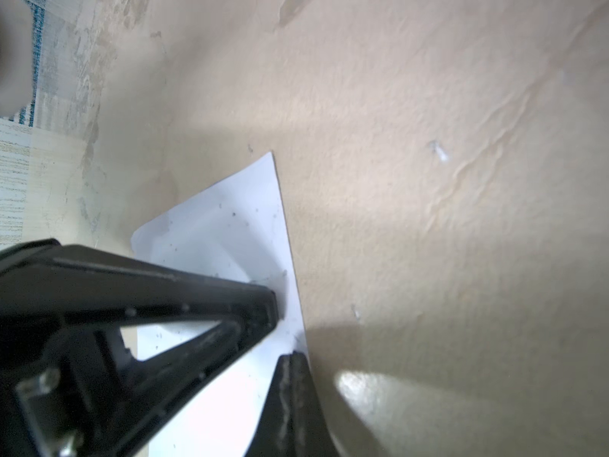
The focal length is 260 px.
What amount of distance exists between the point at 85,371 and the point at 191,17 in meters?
0.179

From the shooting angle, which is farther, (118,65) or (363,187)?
(118,65)

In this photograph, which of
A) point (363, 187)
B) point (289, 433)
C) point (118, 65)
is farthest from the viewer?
point (118, 65)

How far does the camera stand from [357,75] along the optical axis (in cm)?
9.1

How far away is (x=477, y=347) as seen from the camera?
0.070 m

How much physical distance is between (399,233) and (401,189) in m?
0.013

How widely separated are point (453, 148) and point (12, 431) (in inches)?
5.24

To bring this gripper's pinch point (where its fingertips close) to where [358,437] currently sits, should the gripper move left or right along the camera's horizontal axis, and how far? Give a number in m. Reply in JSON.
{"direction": "right", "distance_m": 0.024}

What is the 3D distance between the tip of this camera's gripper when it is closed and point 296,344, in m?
0.010

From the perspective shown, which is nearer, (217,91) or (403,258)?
(403,258)

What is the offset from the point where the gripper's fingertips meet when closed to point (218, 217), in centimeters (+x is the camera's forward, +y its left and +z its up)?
(3.5, 3.8, 5.5)

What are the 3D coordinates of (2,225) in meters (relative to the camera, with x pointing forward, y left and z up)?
(0.459, 0.577, 0.006)

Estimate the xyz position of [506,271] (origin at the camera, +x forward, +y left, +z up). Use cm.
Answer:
(6.7, -5.0, -1.0)

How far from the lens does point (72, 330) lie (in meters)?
0.064

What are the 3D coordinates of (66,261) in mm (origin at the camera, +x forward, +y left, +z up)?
(79, 77, -10)

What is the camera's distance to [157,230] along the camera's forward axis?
16.3 cm

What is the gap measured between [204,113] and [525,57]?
0.134 meters

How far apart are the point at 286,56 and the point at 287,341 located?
11.1cm

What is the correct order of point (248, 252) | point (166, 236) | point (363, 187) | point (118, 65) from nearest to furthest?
point (363, 187), point (248, 252), point (166, 236), point (118, 65)

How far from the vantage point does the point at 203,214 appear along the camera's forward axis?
13.7 cm

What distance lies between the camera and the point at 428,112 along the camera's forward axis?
0.256 feet

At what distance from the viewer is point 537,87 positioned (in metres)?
0.065

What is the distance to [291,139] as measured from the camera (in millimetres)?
105

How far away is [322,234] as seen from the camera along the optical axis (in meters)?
0.096

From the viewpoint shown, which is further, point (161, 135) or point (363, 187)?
point (161, 135)

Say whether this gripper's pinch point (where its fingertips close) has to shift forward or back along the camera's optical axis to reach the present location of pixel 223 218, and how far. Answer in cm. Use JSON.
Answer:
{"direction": "forward", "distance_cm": 3.2}

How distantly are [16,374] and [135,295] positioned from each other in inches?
1.12
